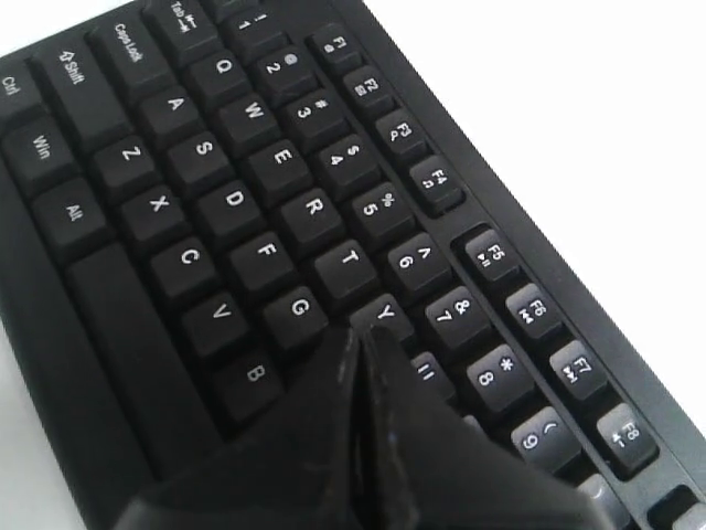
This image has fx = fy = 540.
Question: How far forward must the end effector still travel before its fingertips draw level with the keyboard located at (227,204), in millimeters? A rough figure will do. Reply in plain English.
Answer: 51 mm more.

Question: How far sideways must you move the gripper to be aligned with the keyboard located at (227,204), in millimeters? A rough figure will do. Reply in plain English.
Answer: Something like 37 mm to the left.

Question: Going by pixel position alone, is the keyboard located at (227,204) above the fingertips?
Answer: Yes.

